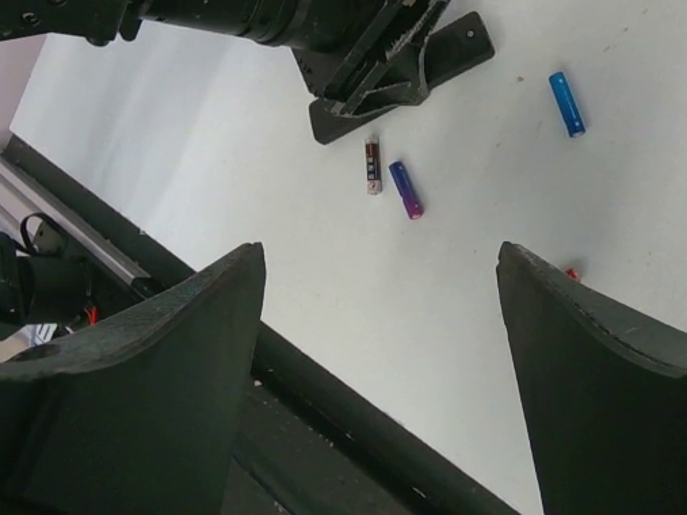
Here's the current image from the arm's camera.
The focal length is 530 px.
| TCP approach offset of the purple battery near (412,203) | 14.9cm. |
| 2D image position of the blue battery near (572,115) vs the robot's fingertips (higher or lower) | Higher. |
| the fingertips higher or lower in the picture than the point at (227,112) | Lower. |
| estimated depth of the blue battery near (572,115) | 33.2cm. |
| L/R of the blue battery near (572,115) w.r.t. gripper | Right. |
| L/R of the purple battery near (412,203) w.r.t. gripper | Right. |
